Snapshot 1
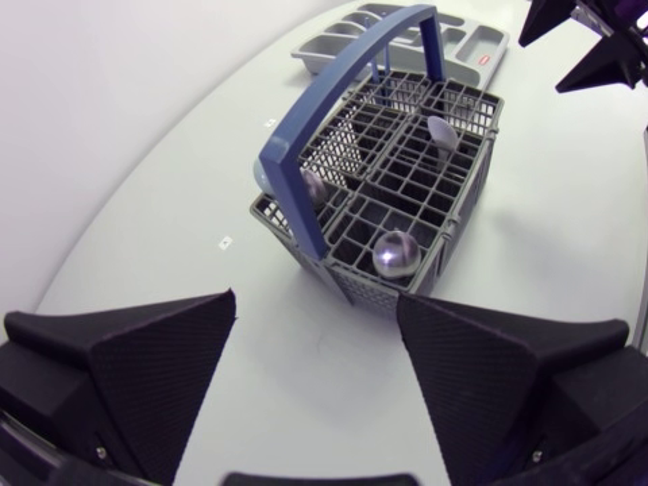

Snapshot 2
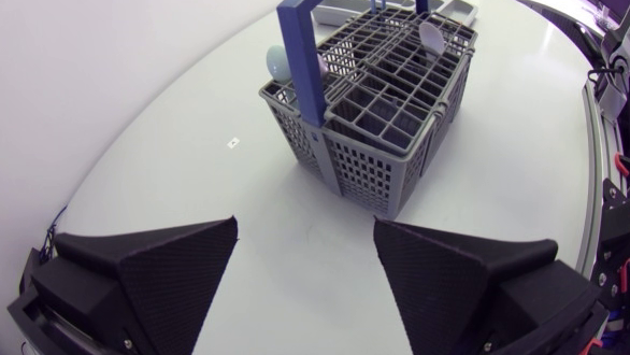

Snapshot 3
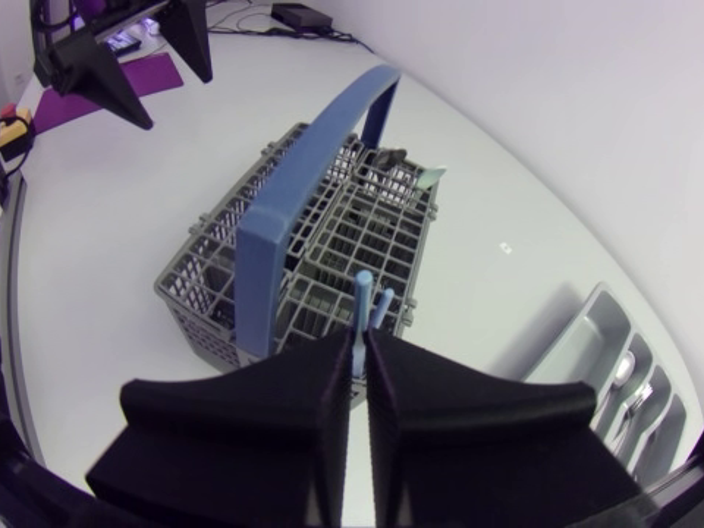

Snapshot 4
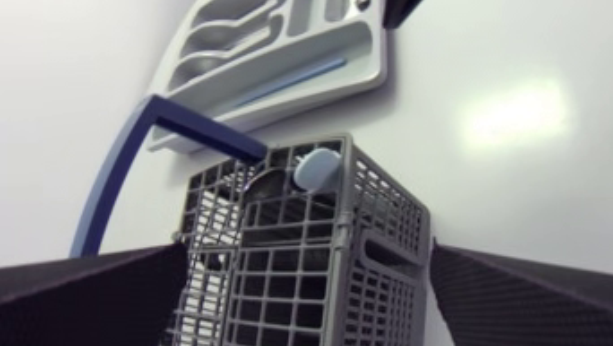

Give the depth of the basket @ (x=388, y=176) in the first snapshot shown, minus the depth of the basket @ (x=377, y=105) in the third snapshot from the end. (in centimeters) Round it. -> 6 cm
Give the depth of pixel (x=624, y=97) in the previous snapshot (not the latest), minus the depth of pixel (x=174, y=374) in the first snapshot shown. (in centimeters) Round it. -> 32 cm
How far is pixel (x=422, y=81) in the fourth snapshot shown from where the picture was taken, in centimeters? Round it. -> 36 cm
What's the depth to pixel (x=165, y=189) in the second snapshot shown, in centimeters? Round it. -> 34 cm
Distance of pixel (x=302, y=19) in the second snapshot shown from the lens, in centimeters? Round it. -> 11 cm
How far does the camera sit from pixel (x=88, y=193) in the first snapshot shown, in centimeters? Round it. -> 51 cm
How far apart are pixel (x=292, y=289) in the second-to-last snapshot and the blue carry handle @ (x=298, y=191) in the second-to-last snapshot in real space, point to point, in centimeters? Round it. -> 9 cm
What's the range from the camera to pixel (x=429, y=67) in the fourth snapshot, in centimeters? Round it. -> 36 cm
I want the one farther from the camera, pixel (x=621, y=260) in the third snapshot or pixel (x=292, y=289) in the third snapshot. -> pixel (x=621, y=260) in the third snapshot
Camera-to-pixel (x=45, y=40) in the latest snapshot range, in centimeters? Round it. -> 64 cm
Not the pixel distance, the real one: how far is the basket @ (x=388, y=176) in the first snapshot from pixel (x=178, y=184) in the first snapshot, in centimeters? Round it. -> 40 cm
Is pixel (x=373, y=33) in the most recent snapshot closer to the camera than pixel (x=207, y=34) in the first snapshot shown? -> yep
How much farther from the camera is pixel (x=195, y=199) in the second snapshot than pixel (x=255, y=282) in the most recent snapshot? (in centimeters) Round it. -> 9 cm
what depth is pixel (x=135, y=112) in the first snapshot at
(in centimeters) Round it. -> 52 cm
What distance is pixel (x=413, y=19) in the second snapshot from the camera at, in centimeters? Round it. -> 23 cm
